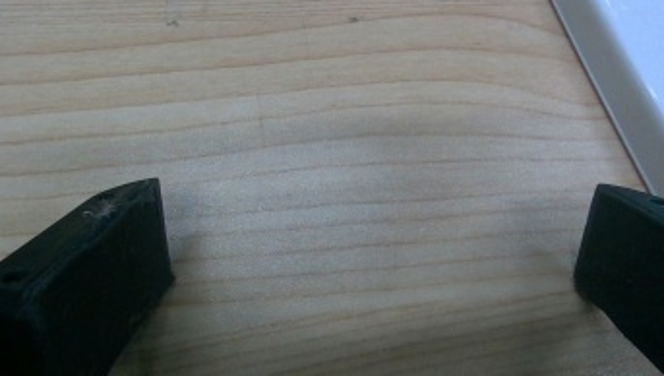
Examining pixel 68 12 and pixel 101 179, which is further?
pixel 68 12

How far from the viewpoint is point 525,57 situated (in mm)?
122

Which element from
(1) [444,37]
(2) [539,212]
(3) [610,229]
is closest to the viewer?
(3) [610,229]

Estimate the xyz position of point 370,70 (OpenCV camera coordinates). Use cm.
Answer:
(1.1, -3.3, 11.9)

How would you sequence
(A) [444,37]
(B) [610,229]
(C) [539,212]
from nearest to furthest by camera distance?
(B) [610,229] → (C) [539,212] → (A) [444,37]

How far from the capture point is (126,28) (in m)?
0.126

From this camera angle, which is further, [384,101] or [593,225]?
[384,101]

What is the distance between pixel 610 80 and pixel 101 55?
0.146 meters

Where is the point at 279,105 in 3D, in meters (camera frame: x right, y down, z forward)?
(-0.014, -0.023, 0.115)

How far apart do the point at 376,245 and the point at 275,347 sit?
0.032 metres

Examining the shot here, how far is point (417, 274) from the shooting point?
0.097 m

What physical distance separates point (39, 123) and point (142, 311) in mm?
68

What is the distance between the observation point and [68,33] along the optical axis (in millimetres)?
124

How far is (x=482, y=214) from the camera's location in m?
0.103

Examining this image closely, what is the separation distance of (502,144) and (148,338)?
3.84 inches

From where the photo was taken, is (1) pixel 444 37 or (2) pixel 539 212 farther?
(1) pixel 444 37

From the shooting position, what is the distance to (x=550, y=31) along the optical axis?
0.412 ft

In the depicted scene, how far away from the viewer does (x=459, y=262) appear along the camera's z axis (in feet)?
0.321

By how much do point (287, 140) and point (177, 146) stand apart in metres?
0.029

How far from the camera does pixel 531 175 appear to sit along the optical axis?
107 millimetres

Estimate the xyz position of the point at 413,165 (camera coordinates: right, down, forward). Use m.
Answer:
(0.021, -0.006, 0.108)

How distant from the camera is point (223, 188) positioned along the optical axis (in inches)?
4.14
